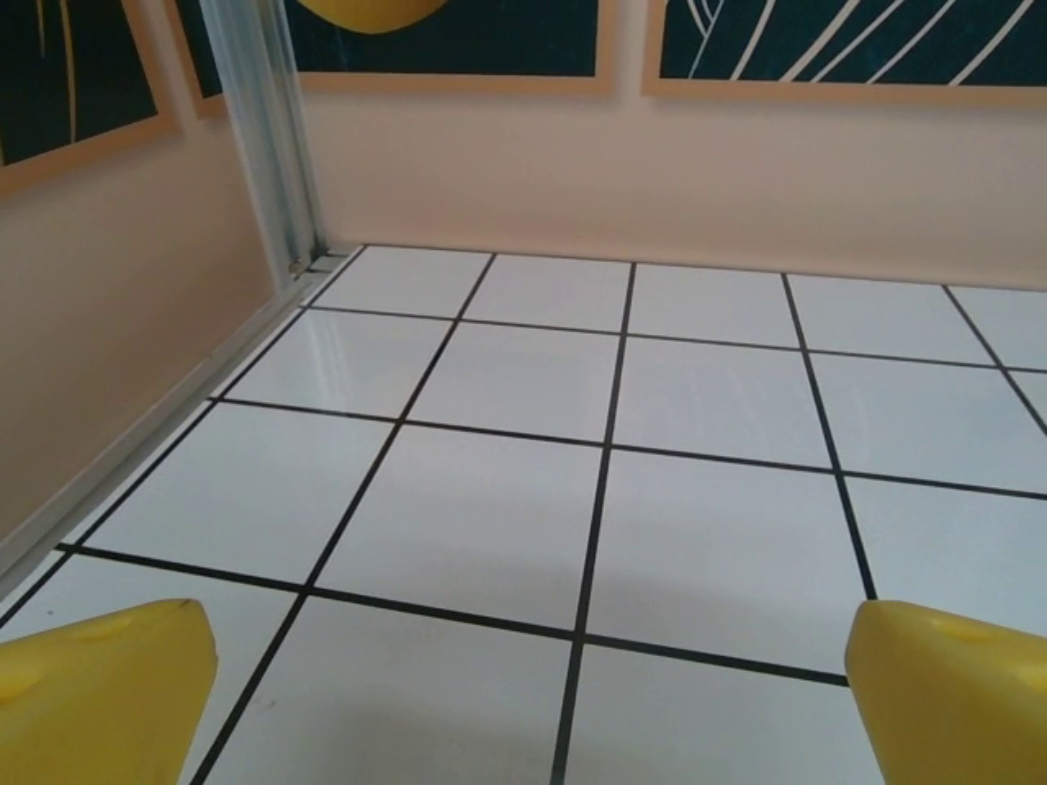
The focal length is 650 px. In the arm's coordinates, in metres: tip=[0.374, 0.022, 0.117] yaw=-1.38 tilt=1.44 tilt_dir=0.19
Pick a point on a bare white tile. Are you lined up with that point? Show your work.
Bare white tile: pixel (372, 695)
Where the gripper would land if lowered vertically: below the image
Gap right in the image ≈ -0.048 m
Gap up in the image ≈ 0.056 m
Image right, in the arm's axes = (cos(yaw), sin(yaw)) = (cos(-1.38), sin(-1.38)) = (0.190, -0.982)
Image up, in the arm's axes = (-sin(yaw), cos(yaw)) = (0.982, 0.190)
Move = gap right × image right + gap up × image up = -0.048 × (0.190, -0.982) + 0.056 × (0.982, 0.190) = (0.046, 0.058) m
Goal = tip + move = (0.374, 0.022) + (0.046, 0.058) = (0.420, 0.080) m
Length of the move = √(0.046² + 0.058²) = 0.074 m
Lined up (within 0.02 m)? 0.074 ≥ 0.02, so no
